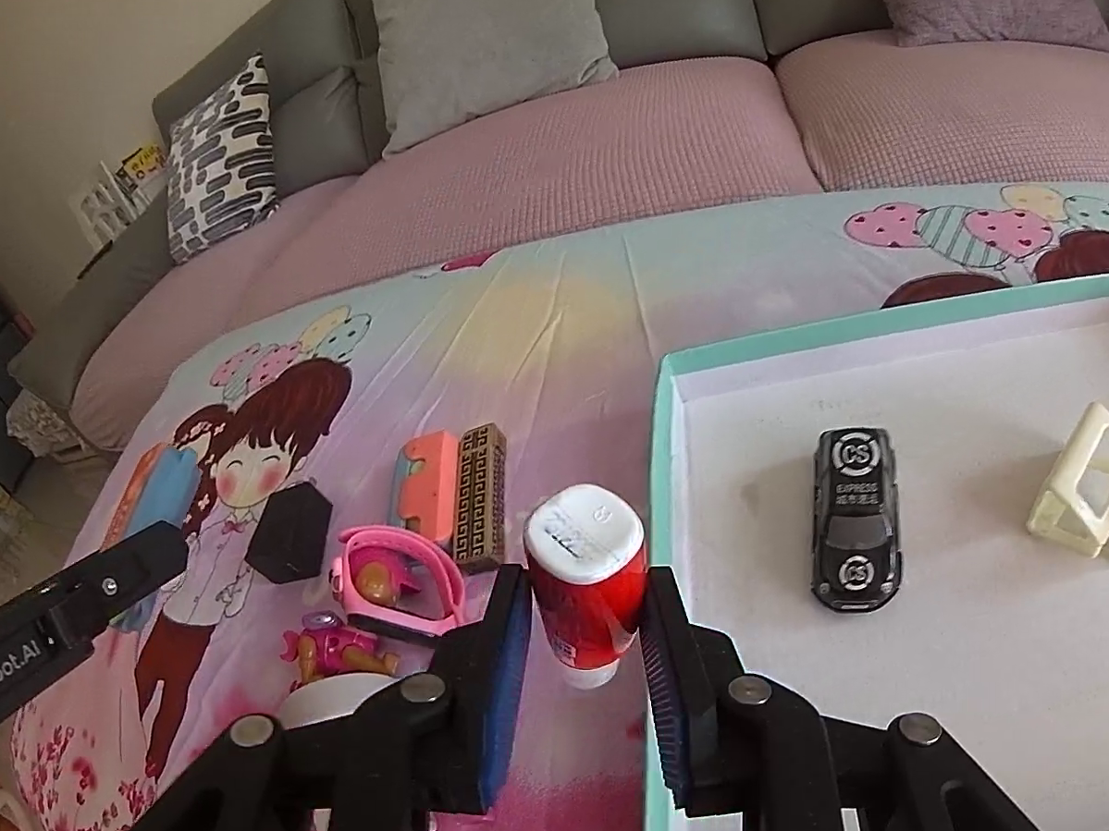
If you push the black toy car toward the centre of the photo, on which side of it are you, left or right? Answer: Right
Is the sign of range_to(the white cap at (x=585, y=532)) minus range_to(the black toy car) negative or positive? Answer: Negative
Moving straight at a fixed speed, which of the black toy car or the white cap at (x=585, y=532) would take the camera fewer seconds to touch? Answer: The white cap
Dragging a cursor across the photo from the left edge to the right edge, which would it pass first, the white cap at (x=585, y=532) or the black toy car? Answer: The white cap
